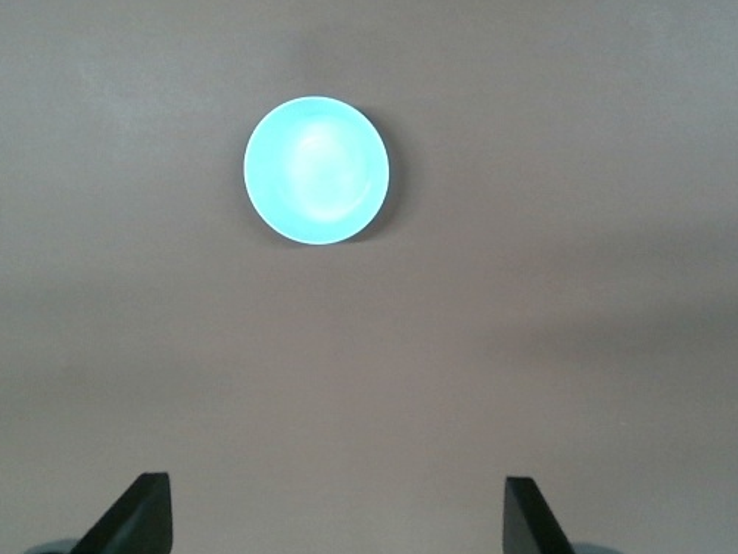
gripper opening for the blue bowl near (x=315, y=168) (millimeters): 119
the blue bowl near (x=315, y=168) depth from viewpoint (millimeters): 507
